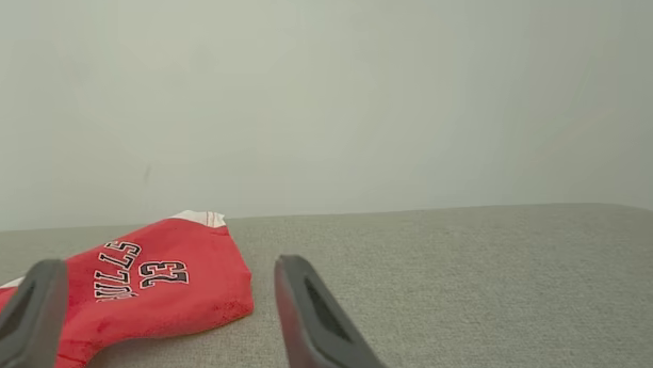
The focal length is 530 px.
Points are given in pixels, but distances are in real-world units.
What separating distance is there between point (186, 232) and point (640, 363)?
0.890 feet

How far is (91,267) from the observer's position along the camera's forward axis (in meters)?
0.310

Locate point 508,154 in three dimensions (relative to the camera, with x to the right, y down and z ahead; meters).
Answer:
(0.190, -0.029, 0.638)

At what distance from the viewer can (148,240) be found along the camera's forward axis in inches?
13.80

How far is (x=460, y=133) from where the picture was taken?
0.626 meters

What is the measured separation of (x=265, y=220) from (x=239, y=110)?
0.582 feet

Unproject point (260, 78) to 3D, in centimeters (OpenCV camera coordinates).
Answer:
(-7.2, -11.4, 58.5)

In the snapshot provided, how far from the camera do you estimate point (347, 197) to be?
25.07 inches

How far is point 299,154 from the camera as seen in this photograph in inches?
24.21

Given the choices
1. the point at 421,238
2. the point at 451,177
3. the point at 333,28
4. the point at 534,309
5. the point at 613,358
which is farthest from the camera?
the point at 451,177

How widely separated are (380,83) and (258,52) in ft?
0.437

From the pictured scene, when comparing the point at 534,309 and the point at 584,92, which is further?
the point at 584,92

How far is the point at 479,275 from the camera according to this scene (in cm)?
37.6

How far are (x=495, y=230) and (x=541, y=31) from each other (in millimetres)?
253

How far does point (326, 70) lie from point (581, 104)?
26.2 cm

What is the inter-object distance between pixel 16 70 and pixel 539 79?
0.559 metres

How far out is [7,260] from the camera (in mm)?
375

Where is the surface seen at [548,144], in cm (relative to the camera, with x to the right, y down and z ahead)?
(22.8, -3.8, 63.9)

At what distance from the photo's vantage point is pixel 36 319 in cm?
8.1

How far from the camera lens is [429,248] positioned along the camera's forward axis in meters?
0.412

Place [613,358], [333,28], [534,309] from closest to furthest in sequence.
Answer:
[613,358], [534,309], [333,28]

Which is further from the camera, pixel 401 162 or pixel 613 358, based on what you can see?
pixel 401 162

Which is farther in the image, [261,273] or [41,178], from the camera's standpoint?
[41,178]
